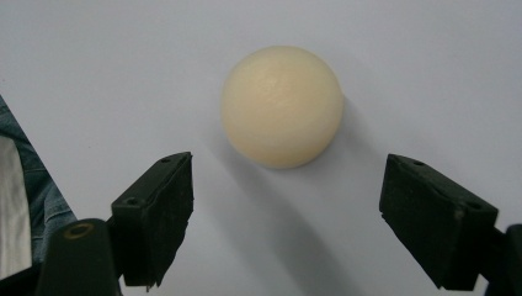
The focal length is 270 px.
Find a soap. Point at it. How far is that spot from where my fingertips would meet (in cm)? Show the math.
Where the fingertips would meet: at (281, 163), depth ~ 11.2 cm
Soap: at (281, 104), depth ~ 13.3 cm
Ahead = object depth - fingertip depth = 13.3 - 11.2 = 2.1 cm
Right of the fingertips ~ 0.1 cm
Down from the fingertips ~ -2.8 cm
Distance = sqrt(ahead**2 + right**2 + down**2) = sqrt(2.1**2 + 0.1**2 + (-2.8)**2) = 3.5 cm
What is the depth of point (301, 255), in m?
0.143
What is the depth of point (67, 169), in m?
0.168
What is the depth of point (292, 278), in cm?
14.0
